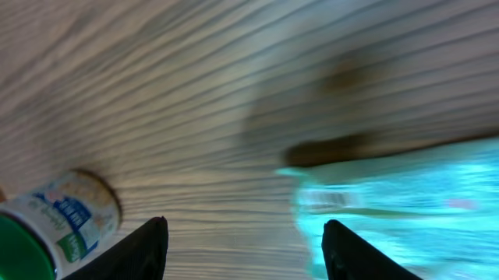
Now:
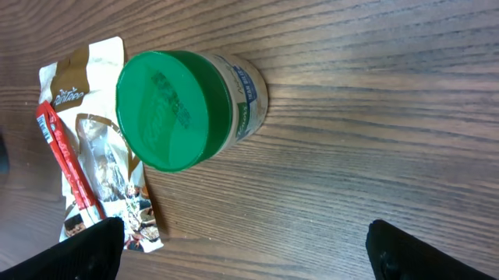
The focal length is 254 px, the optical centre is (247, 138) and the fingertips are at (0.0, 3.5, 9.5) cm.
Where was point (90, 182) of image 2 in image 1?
out of view
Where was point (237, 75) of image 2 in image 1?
[56, 212]
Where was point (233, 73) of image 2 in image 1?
[50, 213]
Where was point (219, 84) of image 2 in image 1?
[22, 242]
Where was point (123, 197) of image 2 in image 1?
out of view
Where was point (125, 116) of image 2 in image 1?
out of view
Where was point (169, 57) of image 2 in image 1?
out of view
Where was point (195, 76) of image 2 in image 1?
out of view
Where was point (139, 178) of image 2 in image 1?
out of view
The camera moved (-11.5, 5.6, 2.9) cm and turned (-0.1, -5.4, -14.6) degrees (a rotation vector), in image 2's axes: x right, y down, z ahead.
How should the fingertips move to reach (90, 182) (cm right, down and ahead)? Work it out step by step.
Match in image 1: out of view, so can't triangulate
Depth: about 27.3 cm
Right of the camera: about -17.1 cm
Down from the camera: about 4.7 cm
From the fingertips = (right, down, depth) - fingertips = (-17.1, 4.7, 27.3) - (0.0, 3.5, 9.5) = (-17.1, 1.2, 17.8) cm
Between the fingers? no
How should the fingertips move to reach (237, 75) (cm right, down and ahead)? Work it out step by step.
Match in image 1: (56, 212)
Lens distortion: small
Without the rotation = (56, 212) rotated by (0.1, 5.4, 14.6) degrees = (80, 162)
Disparity in x = 80 - 237 = -157 px
Pixels from centre = 80 - 247 = -167 px
Depth = (focal length * move right - pixels from centre * move ahead) / disparity = (254 * (-11.5) - (-167) * 2.9) / (-157) = (-2921 - (-484.3)) / (-157) = -2436.7 / (-157) = 15.5 cm
Right of the camera = (x - centre x) * depth / focal length = (237 - 247) * 15.5 / 254 = -0.6 cm
Down from the camera = (y - centre y) * depth / focal length = (75 - 138) * 15.5 / 254 = -3.8 cm
From the fingertips = (right, down, depth) - fingertips = (-0.6, -3.8, 15.5) - (0.0, 3.5, 9.5) = (-0.6, -7.3, 6.0) cm
Between the fingers? no
